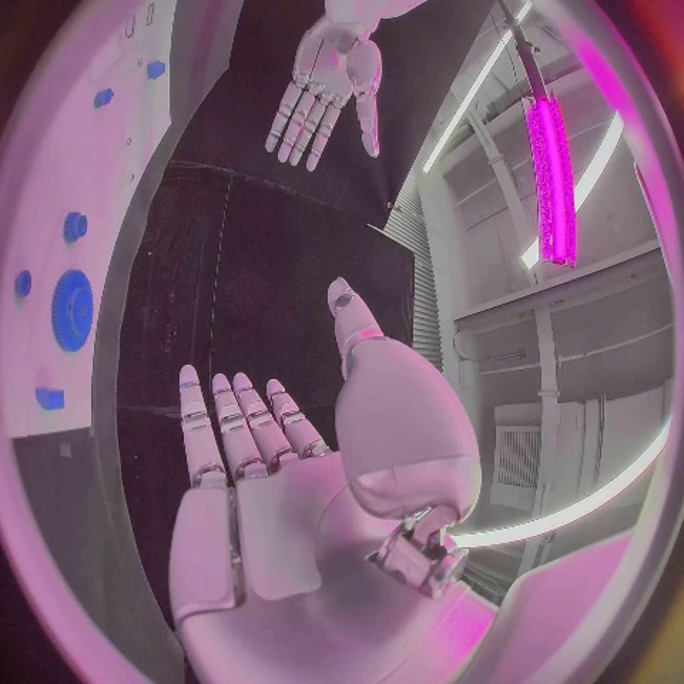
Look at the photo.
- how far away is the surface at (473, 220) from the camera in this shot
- Roughly 203.9cm from the viewpoint.
